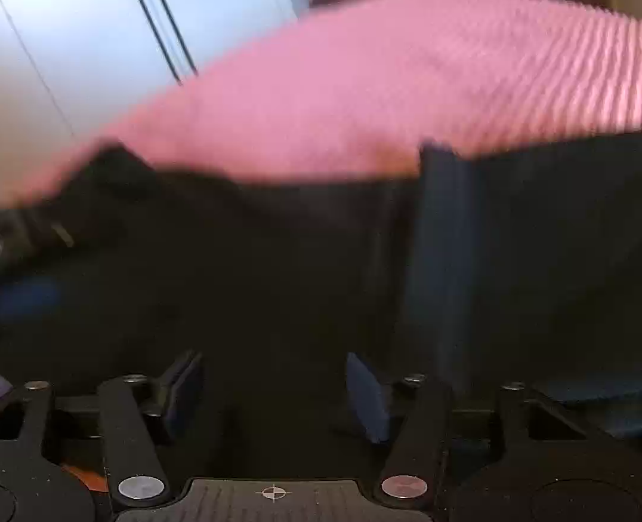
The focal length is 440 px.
The point at (616, 279) vs the point at (423, 25): is the first one nearer the camera? Reply YES or NO.
YES
In this picture, how far from the camera is the pants @ (570, 262)?
7.7 inches
What depth would a depth sensor at the camera report for the point at (302, 433)?
6.4 inches
What depth does the camera see the point at (30, 0) at?
34.7 inches
distance camera the point at (304, 178)
12.1 inches
